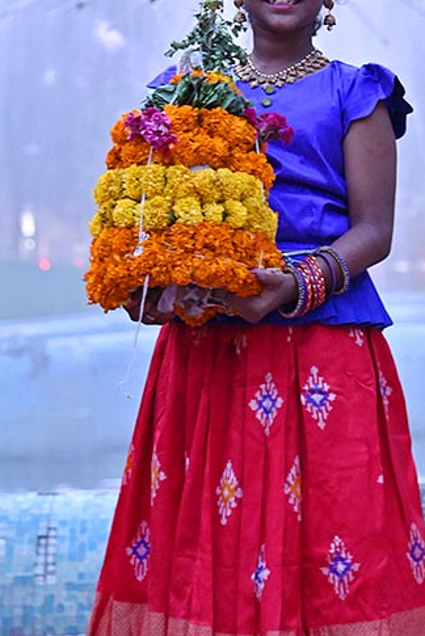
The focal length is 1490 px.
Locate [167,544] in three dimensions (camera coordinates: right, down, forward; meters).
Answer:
(-0.08, 0.42, 2.74)

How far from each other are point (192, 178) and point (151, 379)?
502mm

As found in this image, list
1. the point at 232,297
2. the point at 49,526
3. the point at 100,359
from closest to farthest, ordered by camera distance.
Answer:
the point at 232,297 → the point at 49,526 → the point at 100,359

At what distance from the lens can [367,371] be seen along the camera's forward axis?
109 inches

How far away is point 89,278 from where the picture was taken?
104 inches

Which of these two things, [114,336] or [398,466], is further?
[114,336]

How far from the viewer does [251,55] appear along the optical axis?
2969 millimetres

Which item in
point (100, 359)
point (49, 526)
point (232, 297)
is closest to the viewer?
point (232, 297)

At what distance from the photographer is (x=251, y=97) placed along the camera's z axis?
2847 mm

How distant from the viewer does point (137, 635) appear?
110 inches

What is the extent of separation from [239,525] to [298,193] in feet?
2.08

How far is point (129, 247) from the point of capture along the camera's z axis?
2583mm

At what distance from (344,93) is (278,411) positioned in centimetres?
63

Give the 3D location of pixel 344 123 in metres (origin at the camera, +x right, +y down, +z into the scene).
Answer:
(0.25, -0.37, 2.81)

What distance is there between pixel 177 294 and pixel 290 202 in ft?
1.13

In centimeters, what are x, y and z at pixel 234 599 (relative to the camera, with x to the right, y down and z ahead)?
(4, 50, 263)

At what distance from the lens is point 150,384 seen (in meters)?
2.91

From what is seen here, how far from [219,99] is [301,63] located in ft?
0.93

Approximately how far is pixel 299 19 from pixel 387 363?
0.68m

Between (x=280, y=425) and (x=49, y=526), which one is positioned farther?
(x=49, y=526)

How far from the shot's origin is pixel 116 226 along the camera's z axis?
263 centimetres

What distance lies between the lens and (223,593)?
2.64 metres

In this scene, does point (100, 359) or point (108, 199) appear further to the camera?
point (100, 359)
